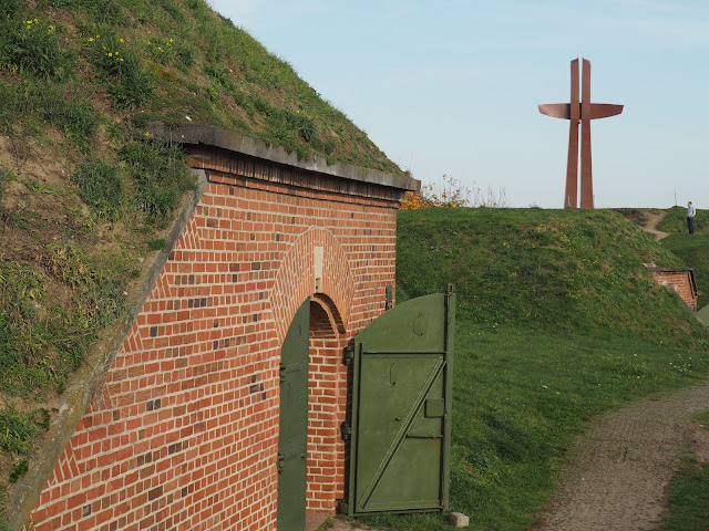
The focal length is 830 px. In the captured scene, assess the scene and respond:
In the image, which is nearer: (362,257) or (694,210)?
(362,257)

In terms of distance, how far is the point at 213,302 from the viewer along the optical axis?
5363 mm

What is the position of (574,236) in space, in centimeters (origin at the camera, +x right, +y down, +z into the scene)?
(669, -89, 2523)

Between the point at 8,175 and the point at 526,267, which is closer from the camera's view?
the point at 8,175

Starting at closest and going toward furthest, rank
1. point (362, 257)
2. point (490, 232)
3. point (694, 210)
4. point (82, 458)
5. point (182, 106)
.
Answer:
1. point (82, 458)
2. point (182, 106)
3. point (362, 257)
4. point (490, 232)
5. point (694, 210)

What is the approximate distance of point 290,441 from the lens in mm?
7410

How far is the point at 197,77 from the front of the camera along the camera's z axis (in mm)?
6277

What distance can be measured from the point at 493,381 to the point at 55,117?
11.6 metres

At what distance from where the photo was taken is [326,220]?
736cm

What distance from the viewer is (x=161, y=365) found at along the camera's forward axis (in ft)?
15.7

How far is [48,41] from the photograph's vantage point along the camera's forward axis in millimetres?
4953

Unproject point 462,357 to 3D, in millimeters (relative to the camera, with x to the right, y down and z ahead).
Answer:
(2190, 1876, 16812)

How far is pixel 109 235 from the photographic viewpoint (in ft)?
15.0

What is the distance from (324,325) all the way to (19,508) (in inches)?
181

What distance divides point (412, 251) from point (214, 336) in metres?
19.4

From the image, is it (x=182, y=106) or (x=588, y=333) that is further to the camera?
(x=588, y=333)

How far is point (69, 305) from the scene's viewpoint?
163 inches

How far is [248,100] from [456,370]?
9.70m

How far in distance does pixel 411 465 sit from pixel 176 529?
371 centimetres

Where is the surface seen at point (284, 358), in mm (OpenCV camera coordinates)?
(-602, 801, 7098)

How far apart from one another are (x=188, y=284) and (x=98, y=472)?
1279 mm

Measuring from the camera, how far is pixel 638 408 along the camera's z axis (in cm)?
1447

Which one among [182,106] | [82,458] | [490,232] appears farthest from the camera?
[490,232]
